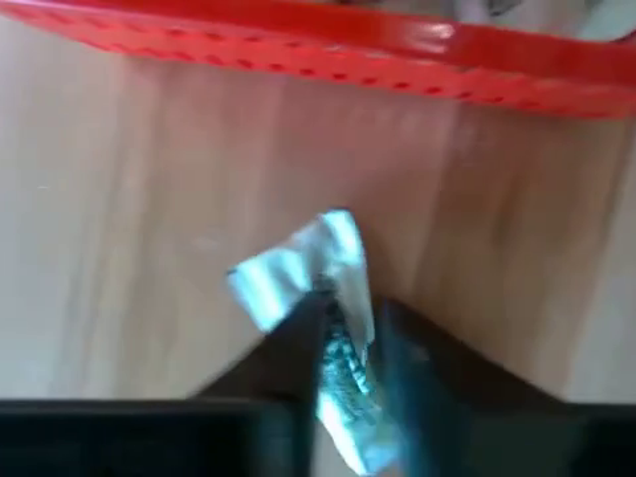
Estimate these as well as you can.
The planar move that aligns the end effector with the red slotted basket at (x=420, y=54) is 0.2 inches to the right and 2.3 inches up.
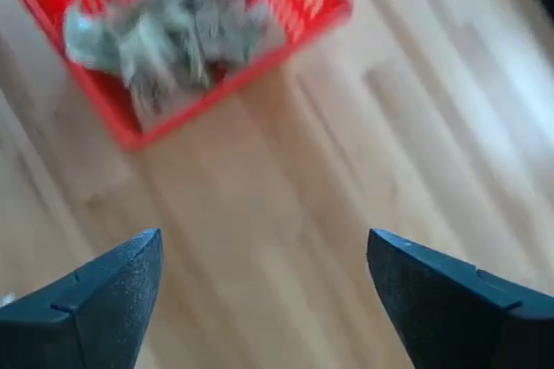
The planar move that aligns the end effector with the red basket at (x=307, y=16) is 1.4 inches to the right and 3.2 inches up.
